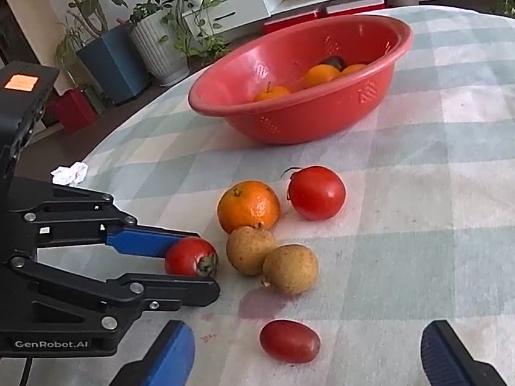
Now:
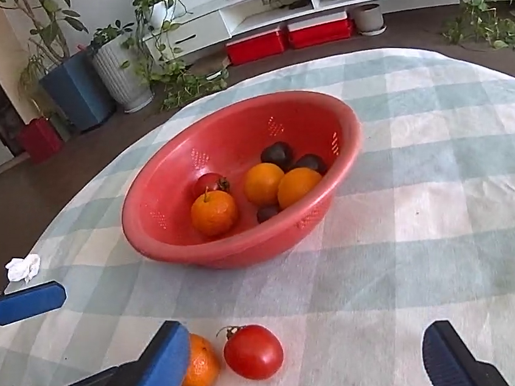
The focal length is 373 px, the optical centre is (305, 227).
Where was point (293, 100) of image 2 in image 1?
[348, 21]
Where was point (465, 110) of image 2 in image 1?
[499, 44]
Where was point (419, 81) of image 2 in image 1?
[458, 26]
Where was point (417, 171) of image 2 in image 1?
[460, 79]
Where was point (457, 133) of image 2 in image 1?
[493, 57]
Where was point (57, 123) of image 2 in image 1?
[92, 95]
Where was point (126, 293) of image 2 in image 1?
[180, 178]
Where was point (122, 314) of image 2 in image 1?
[175, 193]
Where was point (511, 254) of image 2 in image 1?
out of view
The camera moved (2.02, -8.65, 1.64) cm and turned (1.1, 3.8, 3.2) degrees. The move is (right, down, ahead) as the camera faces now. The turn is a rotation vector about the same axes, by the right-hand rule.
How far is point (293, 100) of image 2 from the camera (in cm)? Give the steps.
Same point in image 1: (348, 21)
Lens distortion: too large to triangulate
Depth ≈ 31.8 cm
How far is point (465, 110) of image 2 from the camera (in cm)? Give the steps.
Same point in image 1: (499, 44)
Lens distortion: too large to triangulate
Depth ≈ 32.2 cm
